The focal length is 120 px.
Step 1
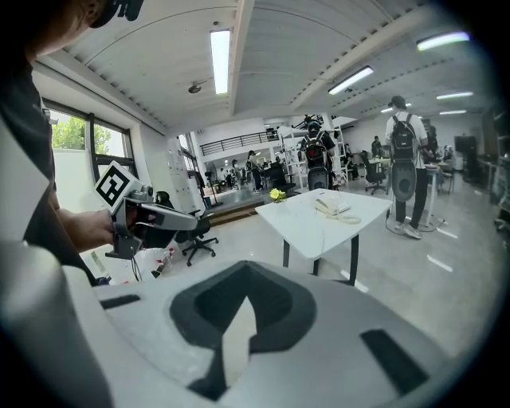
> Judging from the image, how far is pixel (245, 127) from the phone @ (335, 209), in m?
4.90
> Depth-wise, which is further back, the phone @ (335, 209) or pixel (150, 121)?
pixel (150, 121)
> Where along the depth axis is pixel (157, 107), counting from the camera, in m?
1.69
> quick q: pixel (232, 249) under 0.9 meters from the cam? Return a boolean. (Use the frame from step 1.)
false
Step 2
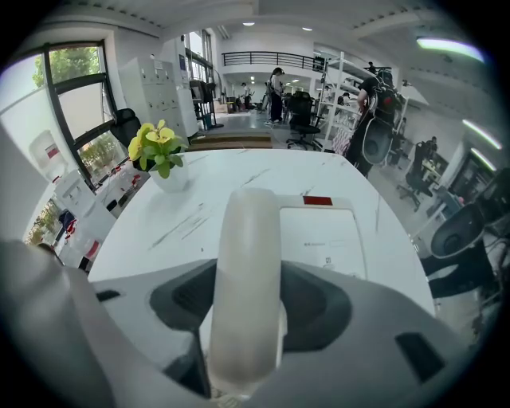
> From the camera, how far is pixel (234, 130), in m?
2.60
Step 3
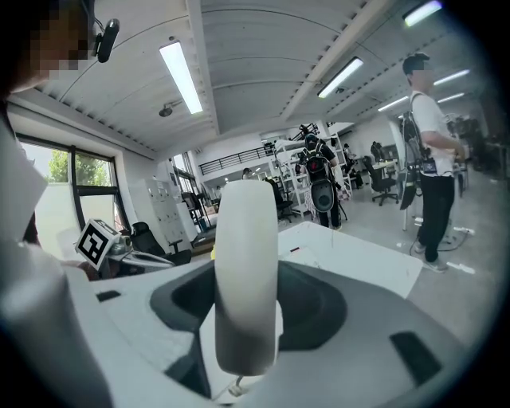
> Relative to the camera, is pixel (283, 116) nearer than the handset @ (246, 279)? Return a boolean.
false
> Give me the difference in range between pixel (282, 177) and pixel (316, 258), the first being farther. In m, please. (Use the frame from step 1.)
2.99
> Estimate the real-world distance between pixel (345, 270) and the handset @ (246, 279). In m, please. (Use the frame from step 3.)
0.43
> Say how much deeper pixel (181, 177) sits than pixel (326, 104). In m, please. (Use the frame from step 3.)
1.52
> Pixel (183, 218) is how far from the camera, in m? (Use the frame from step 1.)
0.18
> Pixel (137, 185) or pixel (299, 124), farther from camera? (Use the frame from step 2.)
pixel (299, 124)
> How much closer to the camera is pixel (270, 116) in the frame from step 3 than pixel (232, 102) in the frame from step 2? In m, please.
0.94
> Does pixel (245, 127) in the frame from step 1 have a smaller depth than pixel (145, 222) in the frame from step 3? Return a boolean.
false
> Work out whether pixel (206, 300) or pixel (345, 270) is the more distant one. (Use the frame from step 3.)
pixel (345, 270)
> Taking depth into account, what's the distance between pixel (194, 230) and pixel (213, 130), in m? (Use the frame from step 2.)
3.18
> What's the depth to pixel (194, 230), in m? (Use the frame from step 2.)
0.19
